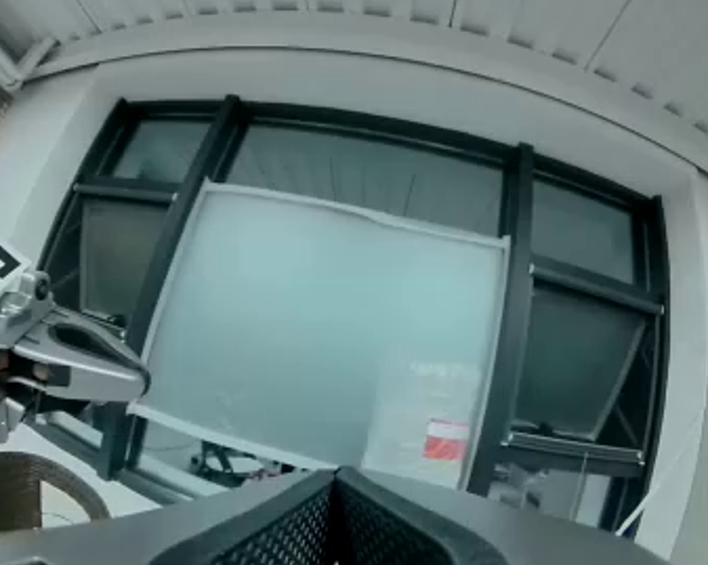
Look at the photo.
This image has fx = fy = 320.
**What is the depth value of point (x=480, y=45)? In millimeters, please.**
about 1280 mm

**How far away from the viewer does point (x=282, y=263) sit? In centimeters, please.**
about 145.9 cm

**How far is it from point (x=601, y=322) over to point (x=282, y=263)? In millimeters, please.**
about 1666 mm

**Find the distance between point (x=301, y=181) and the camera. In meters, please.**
about 1.675 m

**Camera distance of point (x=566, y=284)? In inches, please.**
about 51.8 in

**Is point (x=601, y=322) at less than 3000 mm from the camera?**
yes

